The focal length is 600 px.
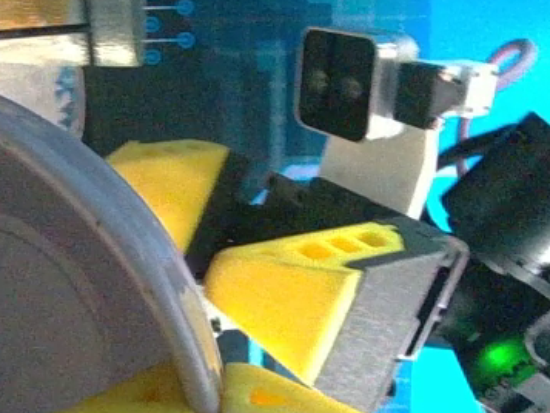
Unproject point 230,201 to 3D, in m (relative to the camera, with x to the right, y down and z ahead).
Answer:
(-0.020, -0.003, 0.264)

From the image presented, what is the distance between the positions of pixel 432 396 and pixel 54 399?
0.74m

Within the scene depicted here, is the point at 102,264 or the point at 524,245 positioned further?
the point at 524,245

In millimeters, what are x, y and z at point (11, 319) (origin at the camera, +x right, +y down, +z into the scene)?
(-60, 26, 131)

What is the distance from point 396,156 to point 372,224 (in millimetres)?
54

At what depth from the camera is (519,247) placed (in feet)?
0.92

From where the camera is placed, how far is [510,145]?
0.28 metres

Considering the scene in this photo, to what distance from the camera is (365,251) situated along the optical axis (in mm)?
181

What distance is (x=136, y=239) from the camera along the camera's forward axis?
0.07 metres

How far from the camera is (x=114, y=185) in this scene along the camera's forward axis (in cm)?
8.5

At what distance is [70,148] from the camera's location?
0.270 ft

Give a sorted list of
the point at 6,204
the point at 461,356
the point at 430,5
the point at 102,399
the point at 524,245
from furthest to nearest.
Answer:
the point at 430,5, the point at 461,356, the point at 524,245, the point at 6,204, the point at 102,399

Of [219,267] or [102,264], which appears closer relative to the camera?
[102,264]

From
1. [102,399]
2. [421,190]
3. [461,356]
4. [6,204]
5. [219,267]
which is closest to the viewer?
[102,399]

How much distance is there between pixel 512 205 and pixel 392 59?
0.319ft

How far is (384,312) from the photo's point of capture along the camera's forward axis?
0.18 meters

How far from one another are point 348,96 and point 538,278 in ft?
0.42

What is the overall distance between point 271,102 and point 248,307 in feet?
1.82

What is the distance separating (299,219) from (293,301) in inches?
3.50

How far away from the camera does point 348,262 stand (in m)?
0.17

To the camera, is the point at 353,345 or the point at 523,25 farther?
the point at 523,25

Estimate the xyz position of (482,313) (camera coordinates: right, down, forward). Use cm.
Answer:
(10.0, 5.2, 30.7)

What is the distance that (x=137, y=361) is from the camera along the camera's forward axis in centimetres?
12.4
